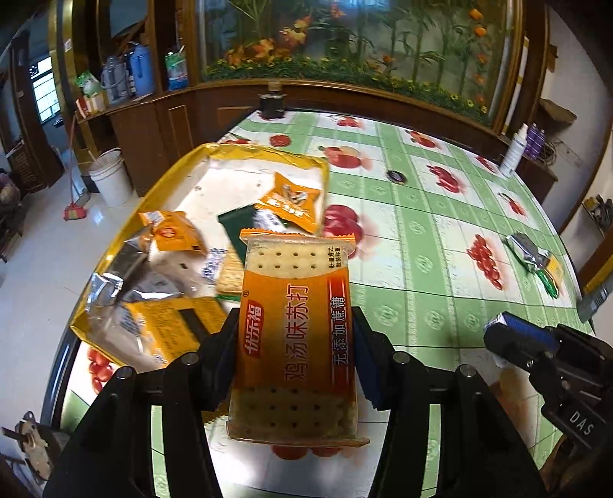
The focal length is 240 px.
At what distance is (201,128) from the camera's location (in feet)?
3.974

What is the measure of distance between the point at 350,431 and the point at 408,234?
238 mm

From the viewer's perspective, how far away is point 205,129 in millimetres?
1217

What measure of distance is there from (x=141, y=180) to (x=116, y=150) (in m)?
0.387

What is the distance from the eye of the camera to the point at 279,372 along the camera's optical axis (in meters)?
0.094

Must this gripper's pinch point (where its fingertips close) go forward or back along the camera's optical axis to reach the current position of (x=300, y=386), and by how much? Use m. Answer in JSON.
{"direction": "back", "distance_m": 0.040}

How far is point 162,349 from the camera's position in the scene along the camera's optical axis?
0.115 meters

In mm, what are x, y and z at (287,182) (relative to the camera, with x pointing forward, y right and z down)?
(282, -9, -85)

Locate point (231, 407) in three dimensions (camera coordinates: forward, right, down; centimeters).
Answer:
(8.3, -2.7, 6.7)

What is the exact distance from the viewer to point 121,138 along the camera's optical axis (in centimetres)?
110.1

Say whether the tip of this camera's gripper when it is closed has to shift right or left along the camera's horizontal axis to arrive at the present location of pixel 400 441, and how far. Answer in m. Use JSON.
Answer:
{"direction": "right", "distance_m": 0.028}

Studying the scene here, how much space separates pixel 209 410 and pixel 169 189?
25.7cm

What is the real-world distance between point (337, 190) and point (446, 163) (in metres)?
0.312

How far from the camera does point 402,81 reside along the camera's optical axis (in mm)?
898

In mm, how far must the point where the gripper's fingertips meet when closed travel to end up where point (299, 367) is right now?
39

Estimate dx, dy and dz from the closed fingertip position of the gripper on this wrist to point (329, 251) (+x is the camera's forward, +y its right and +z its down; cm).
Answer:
(0.2, 2.0, -3.5)

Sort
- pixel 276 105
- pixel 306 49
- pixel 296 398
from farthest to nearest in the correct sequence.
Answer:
1. pixel 306 49
2. pixel 276 105
3. pixel 296 398

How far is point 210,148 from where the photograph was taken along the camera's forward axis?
0.968 ft

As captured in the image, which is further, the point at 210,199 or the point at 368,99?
the point at 368,99

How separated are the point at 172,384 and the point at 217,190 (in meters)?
0.270

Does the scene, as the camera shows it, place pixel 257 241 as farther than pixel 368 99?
No

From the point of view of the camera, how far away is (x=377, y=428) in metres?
0.132

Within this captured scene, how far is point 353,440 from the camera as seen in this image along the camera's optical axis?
75mm

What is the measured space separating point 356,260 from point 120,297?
218 mm

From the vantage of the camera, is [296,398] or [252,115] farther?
[252,115]

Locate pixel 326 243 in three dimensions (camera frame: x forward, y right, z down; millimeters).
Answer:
(136, 19, -5)

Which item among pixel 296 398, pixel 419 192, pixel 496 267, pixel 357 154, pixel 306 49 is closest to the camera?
pixel 296 398
